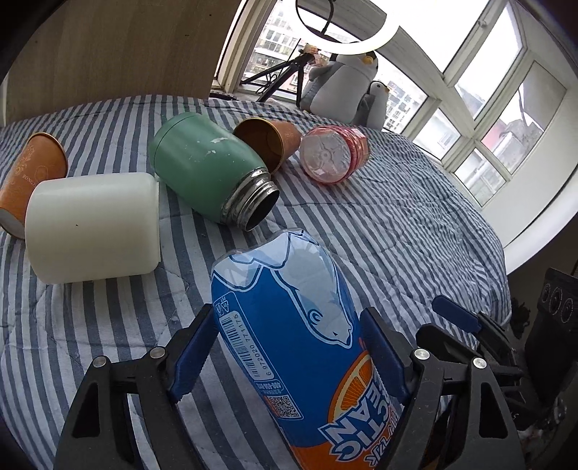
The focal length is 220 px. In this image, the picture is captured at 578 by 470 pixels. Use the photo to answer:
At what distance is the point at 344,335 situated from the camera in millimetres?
87

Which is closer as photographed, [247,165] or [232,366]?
[232,366]

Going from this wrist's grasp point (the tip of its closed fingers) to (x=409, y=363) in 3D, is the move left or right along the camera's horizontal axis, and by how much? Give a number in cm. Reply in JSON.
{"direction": "right", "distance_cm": 4.5}

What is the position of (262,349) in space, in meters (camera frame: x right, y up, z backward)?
(-0.011, -0.042, -0.083)

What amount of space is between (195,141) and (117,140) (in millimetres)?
171

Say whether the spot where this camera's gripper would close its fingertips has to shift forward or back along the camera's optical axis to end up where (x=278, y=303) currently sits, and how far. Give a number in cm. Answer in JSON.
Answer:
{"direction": "back", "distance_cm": 4.6}

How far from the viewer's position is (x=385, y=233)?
12.04 inches

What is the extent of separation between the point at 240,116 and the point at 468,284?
0.556 meters

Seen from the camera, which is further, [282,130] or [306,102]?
[306,102]

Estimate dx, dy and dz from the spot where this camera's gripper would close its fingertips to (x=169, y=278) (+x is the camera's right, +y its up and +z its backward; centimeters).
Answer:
(-9.1, 1.1, -1.9)

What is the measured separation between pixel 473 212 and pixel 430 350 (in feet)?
2.184

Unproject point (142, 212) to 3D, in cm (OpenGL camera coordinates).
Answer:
(-8.5, 2.0, -10.7)

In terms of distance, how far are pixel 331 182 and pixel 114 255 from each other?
271 mm

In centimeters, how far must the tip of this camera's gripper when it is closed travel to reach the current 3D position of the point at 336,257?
11.5

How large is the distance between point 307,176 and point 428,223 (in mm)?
291

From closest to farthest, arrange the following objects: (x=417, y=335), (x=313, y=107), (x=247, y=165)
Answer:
(x=417, y=335)
(x=247, y=165)
(x=313, y=107)

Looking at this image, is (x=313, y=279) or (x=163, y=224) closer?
(x=313, y=279)

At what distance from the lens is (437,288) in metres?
0.280

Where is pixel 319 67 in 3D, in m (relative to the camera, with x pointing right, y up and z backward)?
(0.082, 0.498, -0.466)

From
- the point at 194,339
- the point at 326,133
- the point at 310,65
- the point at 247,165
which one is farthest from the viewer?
the point at 310,65

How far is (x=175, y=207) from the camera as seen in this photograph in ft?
0.617

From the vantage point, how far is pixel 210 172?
15.6 cm

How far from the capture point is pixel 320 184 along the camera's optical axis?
31.2cm

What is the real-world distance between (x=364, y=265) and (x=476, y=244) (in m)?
0.473

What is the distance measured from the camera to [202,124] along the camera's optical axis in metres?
0.165

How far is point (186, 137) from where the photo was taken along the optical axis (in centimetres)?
15.5

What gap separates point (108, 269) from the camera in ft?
0.348
